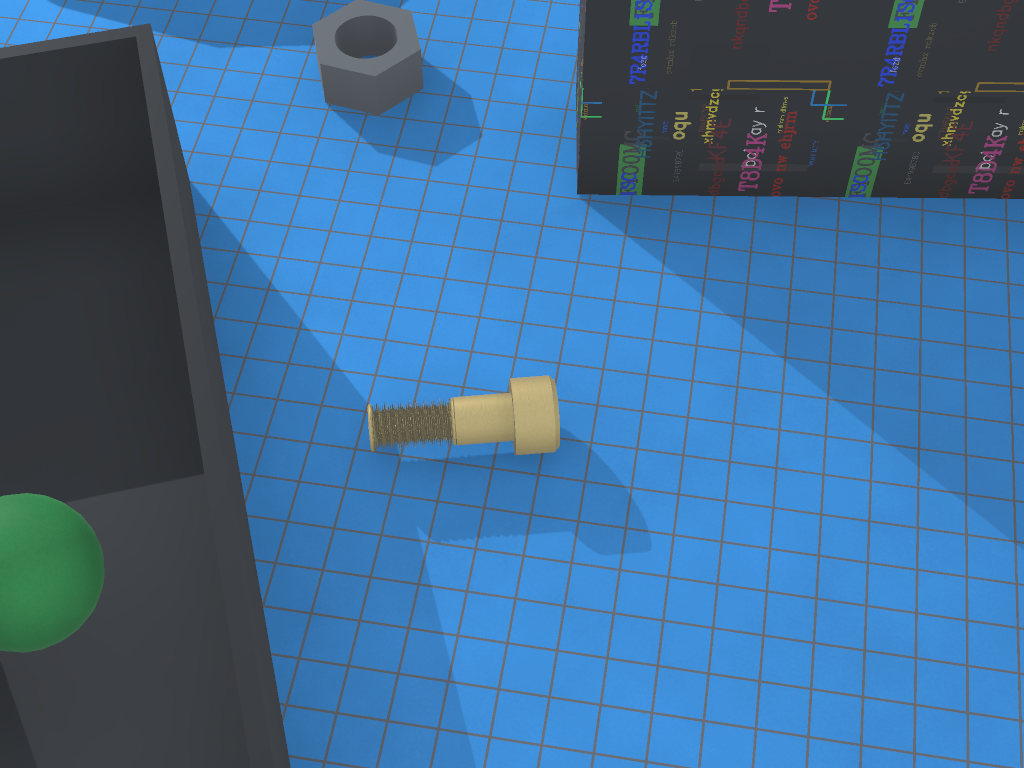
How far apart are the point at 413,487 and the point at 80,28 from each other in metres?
0.260

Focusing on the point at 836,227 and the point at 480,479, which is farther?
the point at 836,227

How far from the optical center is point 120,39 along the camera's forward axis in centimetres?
50.5

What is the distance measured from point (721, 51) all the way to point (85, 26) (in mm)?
268

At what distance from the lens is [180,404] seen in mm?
507

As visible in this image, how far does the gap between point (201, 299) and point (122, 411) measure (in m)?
0.058

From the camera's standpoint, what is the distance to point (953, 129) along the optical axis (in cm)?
53.5

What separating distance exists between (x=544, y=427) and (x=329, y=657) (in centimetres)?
9.7

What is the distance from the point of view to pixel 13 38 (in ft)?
2.019

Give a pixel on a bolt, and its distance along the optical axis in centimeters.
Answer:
(477, 419), 48.4 centimeters

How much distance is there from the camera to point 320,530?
48.3 centimetres

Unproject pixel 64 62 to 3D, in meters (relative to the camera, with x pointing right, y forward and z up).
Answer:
(-0.148, 0.507, 0.106)

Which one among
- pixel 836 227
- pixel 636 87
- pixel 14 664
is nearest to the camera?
pixel 14 664

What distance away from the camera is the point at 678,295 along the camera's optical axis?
1.764 feet

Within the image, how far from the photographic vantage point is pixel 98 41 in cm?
50.4

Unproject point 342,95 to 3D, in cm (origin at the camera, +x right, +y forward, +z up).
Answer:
(-6.5, 58.7, 11.0)

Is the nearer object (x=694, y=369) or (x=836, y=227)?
(x=694, y=369)

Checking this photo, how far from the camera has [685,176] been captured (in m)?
0.556
